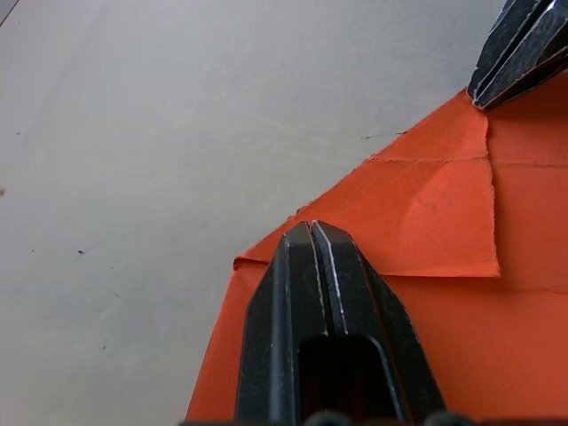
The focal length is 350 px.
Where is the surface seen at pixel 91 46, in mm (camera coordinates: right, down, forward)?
(-90, -77, 162)

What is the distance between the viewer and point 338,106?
12.6 centimetres

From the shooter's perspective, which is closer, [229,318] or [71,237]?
[229,318]

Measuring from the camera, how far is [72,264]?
114 mm

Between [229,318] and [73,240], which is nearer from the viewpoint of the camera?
[229,318]

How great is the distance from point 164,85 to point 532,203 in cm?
13.7

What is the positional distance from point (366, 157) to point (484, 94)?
42 mm

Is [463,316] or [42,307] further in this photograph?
[42,307]

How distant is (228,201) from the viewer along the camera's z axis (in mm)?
115

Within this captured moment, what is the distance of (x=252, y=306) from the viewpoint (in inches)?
2.63

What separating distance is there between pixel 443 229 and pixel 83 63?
16.6cm

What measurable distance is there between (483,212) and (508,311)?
1.09 inches

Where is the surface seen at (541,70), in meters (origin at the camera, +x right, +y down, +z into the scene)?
(0.073, -0.040, 0.097)

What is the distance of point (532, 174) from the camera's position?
10.2 centimetres

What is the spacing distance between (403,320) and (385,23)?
12.3 cm

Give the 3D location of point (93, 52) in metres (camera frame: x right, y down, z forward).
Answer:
(-0.088, -0.074, 0.159)

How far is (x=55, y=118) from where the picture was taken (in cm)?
14.5

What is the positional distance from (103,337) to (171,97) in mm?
91

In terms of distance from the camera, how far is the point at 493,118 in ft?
0.37

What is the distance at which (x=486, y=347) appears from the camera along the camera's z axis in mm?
84

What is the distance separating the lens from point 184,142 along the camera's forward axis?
0.421 feet
